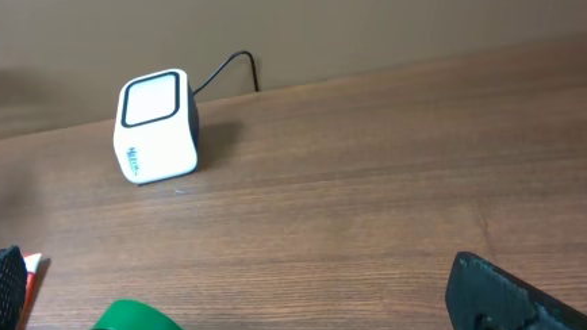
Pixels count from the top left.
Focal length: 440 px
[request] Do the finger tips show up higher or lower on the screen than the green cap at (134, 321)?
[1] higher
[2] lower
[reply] 1
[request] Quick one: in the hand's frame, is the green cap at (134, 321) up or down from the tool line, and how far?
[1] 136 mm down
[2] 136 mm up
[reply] 1
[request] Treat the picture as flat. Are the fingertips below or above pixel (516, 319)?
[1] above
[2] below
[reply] 1
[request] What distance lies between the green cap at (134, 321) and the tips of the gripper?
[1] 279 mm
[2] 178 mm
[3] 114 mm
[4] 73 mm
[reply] 2
